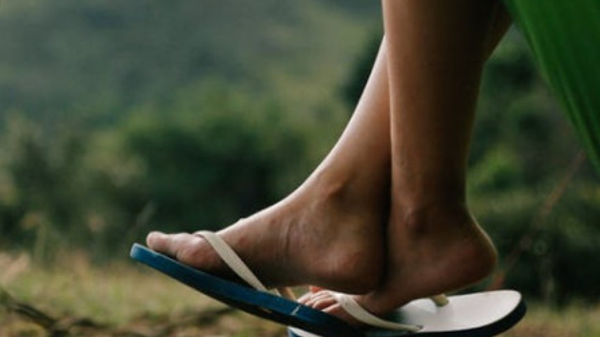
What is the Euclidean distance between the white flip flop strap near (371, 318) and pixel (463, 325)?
~9.2cm
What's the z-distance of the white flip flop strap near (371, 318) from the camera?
~111.5cm
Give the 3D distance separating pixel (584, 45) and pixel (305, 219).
~32.3cm
